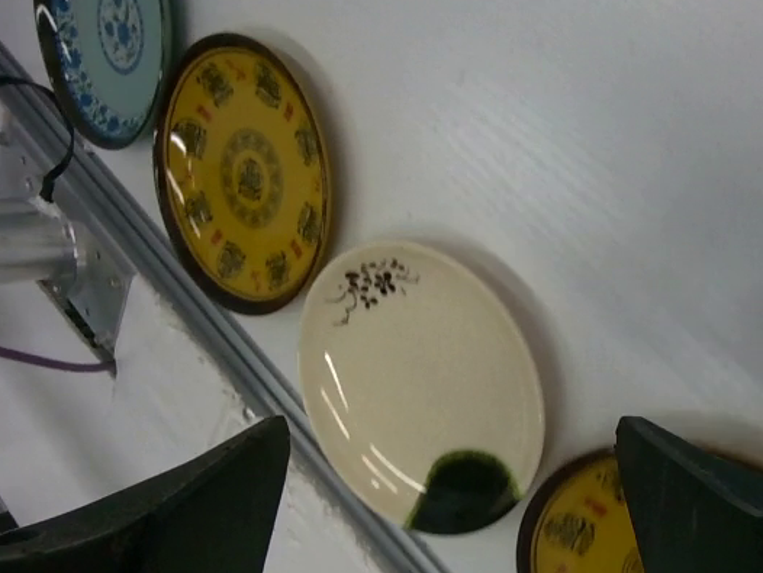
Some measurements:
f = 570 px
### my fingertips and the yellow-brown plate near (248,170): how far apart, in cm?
24.1 cm.

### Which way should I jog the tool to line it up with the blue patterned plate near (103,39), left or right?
My answer: left.

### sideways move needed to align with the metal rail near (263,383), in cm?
That's 12.2 cm to the left.

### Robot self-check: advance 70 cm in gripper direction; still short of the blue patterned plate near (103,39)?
no

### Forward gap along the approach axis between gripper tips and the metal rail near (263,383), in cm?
14.5 cm forward.

